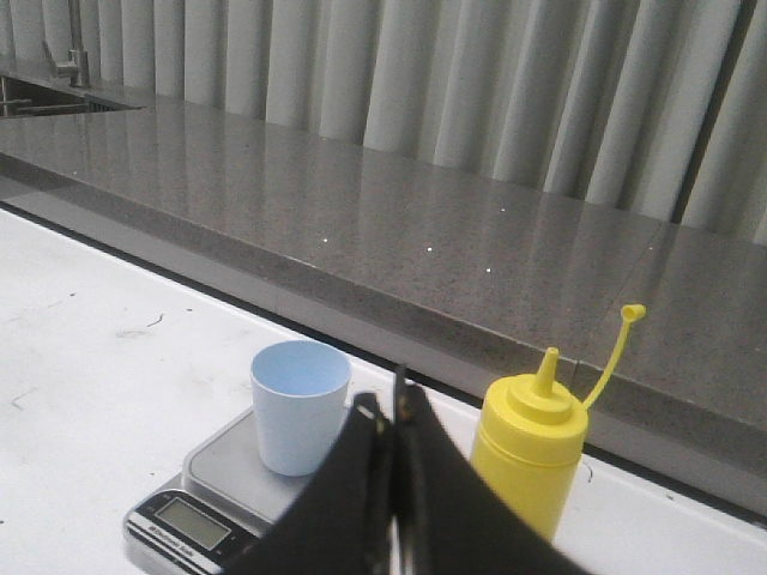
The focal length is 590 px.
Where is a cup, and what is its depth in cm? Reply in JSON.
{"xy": [301, 406], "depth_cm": 40.9}
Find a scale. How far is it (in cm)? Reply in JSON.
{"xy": [217, 471], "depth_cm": 44.9}
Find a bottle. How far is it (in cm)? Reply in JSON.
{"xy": [527, 460], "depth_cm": 33.9}
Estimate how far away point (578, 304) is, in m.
0.673
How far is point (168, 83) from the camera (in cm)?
165.4
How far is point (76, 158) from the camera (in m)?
0.966
